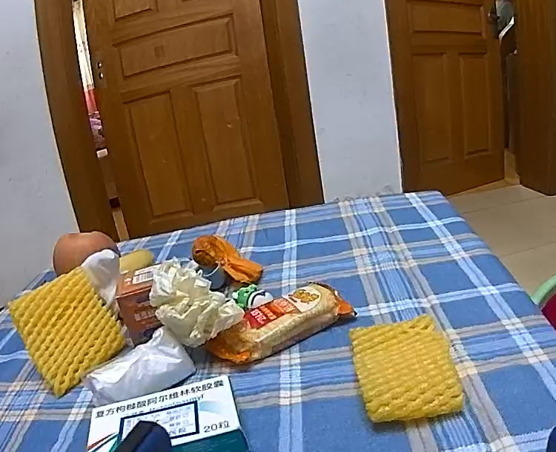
- the point at 152,229 depth estimate: 2.1m
- the point at 180,287 depth estimate: 0.3m
- the point at 554,407 depth estimate: 0.2m
- the point at 5,89 depth estimate: 1.5m
